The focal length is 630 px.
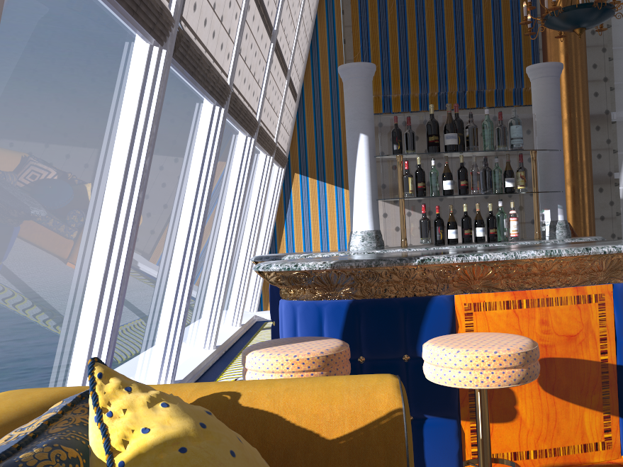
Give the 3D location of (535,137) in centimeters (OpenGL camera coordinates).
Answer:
(144, 62, -400)

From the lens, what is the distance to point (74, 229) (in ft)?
72.1

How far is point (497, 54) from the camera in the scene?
893 cm

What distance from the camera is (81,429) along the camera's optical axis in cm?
101

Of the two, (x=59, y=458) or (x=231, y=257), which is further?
(x=231, y=257)

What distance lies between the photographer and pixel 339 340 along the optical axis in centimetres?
230

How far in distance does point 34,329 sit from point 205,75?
19.7 m

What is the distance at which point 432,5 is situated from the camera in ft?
29.5

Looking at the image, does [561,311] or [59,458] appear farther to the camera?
[561,311]

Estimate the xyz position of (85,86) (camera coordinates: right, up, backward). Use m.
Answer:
(-8.05, 5.23, -22.76)

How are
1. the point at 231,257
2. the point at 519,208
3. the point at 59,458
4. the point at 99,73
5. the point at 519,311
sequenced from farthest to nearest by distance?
the point at 99,73 → the point at 231,257 → the point at 519,208 → the point at 519,311 → the point at 59,458

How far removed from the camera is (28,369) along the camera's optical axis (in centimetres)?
2121

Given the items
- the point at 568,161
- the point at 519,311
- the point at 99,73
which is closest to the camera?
the point at 519,311

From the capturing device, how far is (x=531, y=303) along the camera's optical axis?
256 centimetres

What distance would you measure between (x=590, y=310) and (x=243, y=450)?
2.05m

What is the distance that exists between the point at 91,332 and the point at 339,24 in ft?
23.3

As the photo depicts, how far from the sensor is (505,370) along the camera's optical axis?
195 centimetres

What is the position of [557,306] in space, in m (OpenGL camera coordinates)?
(1.02, -0.30, -2.57)

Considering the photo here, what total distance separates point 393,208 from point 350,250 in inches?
14.7

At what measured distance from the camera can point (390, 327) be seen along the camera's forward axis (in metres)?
2.54

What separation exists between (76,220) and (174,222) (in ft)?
11.5

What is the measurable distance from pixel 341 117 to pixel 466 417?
7.08 metres

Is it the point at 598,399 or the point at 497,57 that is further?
the point at 497,57
